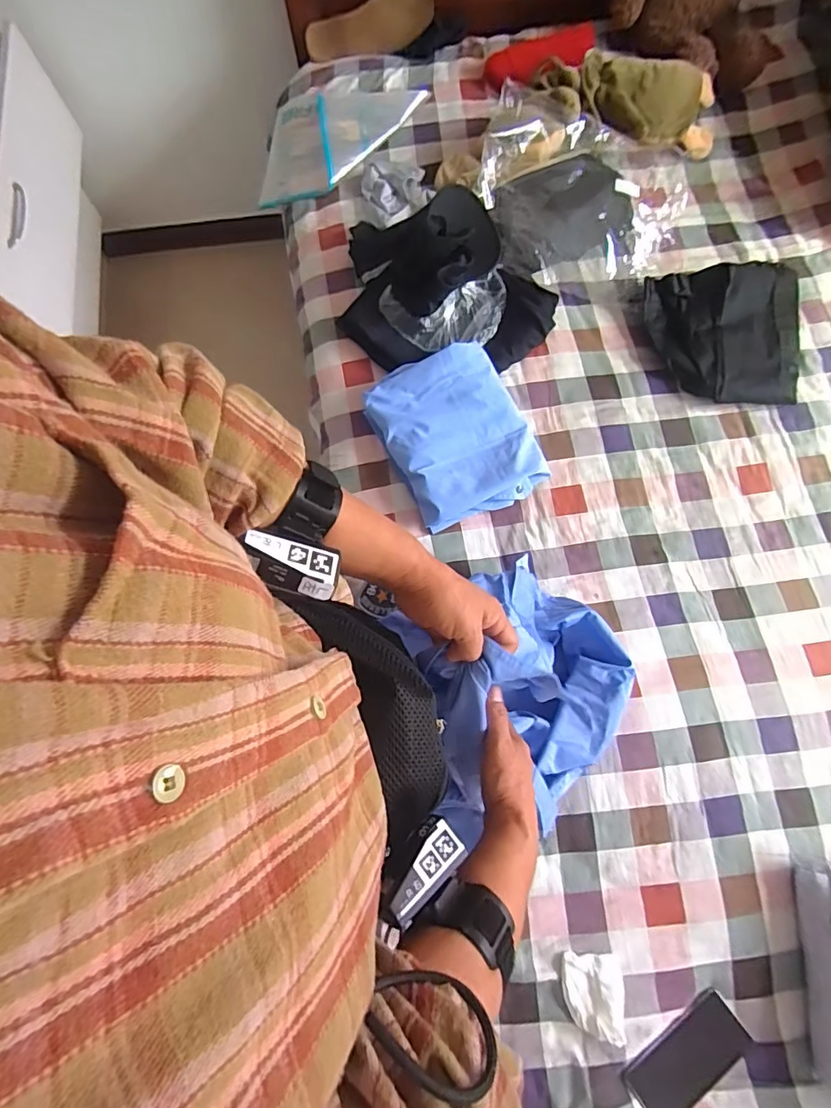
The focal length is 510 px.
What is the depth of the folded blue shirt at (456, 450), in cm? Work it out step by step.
Edge pixels: (417, 362), (496, 510)
Real size ≈ 27.1 cm
Apparent size = √((496 − 417)² + (510 − 362)²) = 168 px
Depth = focal length × real size ÷ apparent size = 510 × 27.1 ÷ 168 = 82.3 cm
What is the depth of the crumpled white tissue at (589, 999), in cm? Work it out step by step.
Edge pixels: (595, 953), (598, 1042)
Real size ≈ 11.3 cm
Apparent size = √((598 − 595)² + (1042 − 953)²) = 89 px
Depth = focal length × real size ÷ apparent size = 510 × 11.3 ÷ 89 = 64.8 cm
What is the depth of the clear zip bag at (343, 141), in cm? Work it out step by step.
Edge pixels: (264, 209), (398, 89)
Real size ≈ 35.8 cm
Apparent size = √((398 − 264)² + (209 − 89)²) = 180 px
Depth = focal length × real size ÷ apparent size = 510 × 35.8 ÷ 180 = 101.4 cm
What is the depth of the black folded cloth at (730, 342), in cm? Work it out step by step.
Edge pixels: (644, 332), (799, 332)
Real size ≈ 26.2 cm
Apparent size = 799 − 644 = 155 px
Depth = focal length × real size ÷ apparent size = 510 × 26.2 ÷ 155 = 86.2 cm
